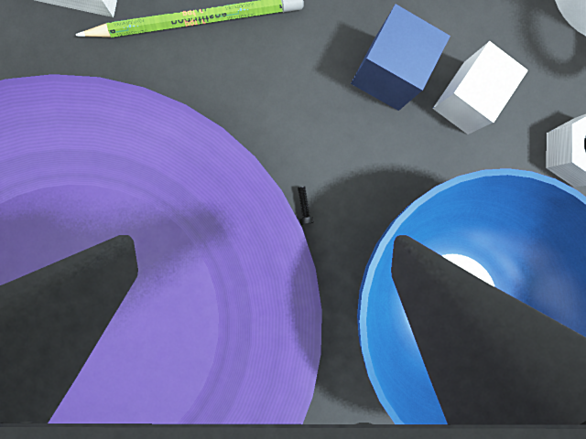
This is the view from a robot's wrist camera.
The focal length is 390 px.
| side offset from the jaws to the bolt | Right: 1.6 cm |
| the bowl at [489, 240] offset left or right of the fingertips | Right: 12.5 cm |
| the plate at [196, 247] camera range | 21.5 cm |
| fingertip move to the block at [400, 58] | Right: 6.5 cm / up: 6.3 cm / forward: 10.3 cm |
| the block at [480, 89] left-right relation to gripper | Right |
| TCP lateral offset to the spot at [584, 229] | Right: 15.7 cm |
| nearer to end effector the pencil vs the spot at [75, 249] | The spot at [75, 249] |
